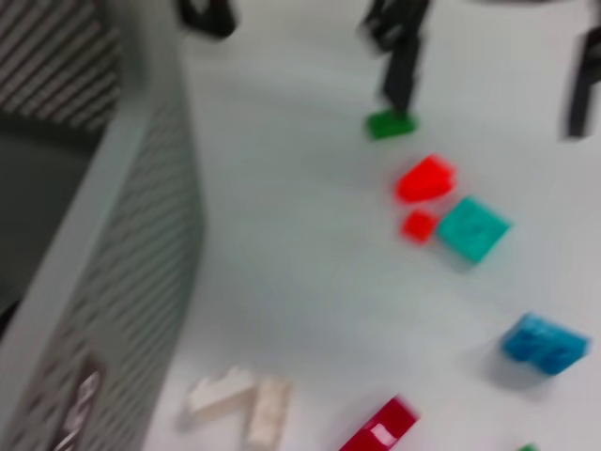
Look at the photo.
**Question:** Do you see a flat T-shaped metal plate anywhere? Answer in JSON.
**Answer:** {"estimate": false}

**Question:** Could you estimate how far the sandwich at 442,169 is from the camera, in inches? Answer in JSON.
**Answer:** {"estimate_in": null}

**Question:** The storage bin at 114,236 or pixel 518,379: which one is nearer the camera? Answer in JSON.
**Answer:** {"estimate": "storage bin at 114,236"}

